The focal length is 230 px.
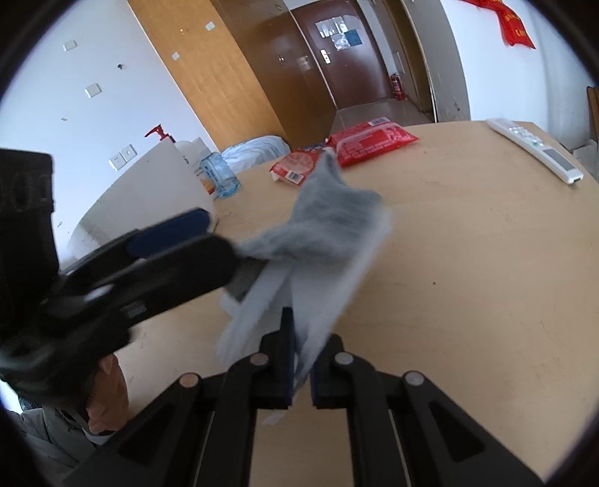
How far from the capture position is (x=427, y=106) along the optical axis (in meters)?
1.99

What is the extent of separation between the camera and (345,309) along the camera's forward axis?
0.16 metres

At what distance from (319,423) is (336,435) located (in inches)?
0.54

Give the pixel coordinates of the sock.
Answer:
(337,221)

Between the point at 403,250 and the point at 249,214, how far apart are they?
223 mm

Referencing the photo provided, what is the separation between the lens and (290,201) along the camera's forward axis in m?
0.30

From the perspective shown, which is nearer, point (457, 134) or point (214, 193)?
point (457, 134)

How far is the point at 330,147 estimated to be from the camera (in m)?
0.34

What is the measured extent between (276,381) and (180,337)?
0.19 m

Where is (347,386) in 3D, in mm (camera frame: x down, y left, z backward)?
(46, -17, -69)

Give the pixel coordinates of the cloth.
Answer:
(322, 292)

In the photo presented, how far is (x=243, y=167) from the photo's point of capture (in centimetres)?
125.8

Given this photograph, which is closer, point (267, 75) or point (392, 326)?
point (392, 326)

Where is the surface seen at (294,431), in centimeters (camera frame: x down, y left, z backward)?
(11.3, 0.4, -11.5)

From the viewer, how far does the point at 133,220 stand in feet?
0.67

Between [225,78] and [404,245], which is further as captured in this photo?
[225,78]

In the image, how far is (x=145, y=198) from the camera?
221 millimetres

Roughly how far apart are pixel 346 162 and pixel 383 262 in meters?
0.17

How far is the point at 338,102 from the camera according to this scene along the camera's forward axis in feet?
10.39
